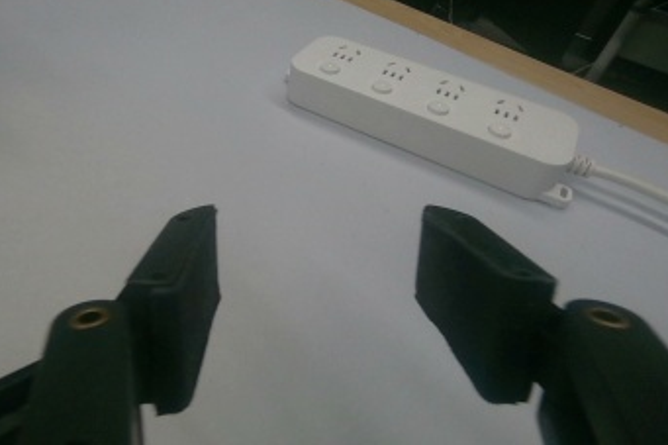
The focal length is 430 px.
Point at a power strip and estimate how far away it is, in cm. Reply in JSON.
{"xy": [502, 138], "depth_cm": 27.2}
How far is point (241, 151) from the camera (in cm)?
29.4
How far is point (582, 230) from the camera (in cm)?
26.6
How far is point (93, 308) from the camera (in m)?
0.067
